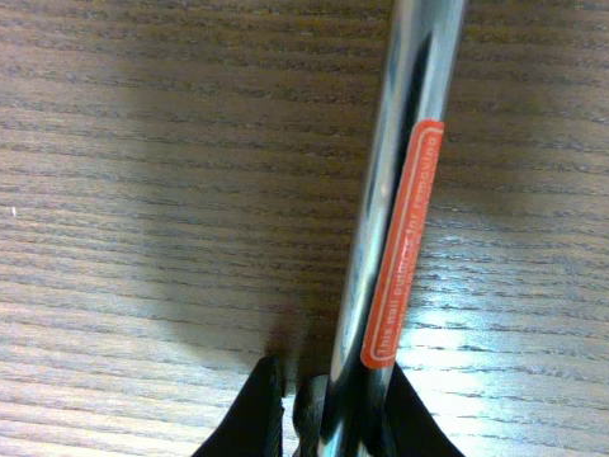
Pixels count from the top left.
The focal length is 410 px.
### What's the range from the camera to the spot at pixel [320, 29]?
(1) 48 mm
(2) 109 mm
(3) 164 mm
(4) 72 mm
(4) 72 mm

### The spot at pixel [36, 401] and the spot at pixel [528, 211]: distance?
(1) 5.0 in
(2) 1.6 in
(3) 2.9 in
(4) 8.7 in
(1) 5.0 in

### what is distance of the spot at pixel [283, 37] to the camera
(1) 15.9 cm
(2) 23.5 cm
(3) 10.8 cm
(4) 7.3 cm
(4) 7.3 cm

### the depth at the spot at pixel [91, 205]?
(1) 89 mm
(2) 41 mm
(1) 89 mm

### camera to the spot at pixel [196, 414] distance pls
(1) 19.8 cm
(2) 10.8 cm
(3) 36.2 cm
(2) 10.8 cm

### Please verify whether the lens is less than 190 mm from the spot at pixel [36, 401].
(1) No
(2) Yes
(2) Yes

